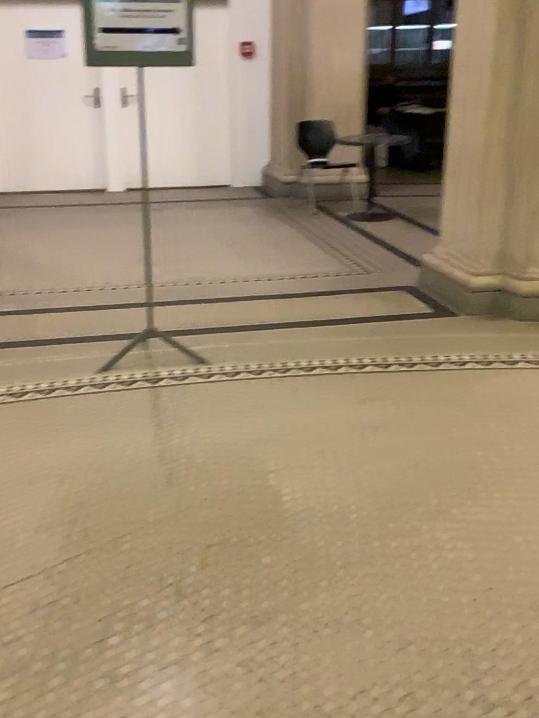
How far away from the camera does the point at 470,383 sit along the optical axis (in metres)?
4.13

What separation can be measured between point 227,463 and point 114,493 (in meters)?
0.45

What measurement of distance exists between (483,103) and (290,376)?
1.96m

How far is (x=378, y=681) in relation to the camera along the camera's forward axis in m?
2.22

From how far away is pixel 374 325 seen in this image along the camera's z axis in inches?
193

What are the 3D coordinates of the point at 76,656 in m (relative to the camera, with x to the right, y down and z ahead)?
(-0.49, 0.76, 2.29)

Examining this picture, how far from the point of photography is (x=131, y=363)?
4352mm

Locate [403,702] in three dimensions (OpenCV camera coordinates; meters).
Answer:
(0.32, 0.81, 2.15)

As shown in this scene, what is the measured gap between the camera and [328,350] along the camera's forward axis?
4.52m

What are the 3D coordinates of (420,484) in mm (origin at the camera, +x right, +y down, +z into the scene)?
(535, 445, 3193)

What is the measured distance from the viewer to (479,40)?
477 centimetres

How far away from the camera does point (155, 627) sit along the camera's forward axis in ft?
7.91

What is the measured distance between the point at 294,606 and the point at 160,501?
0.74 meters

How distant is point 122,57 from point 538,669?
3.04 m

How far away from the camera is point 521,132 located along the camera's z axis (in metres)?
4.85

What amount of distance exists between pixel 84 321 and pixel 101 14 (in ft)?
5.62

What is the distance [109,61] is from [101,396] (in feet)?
4.98

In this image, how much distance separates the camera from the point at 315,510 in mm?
3023
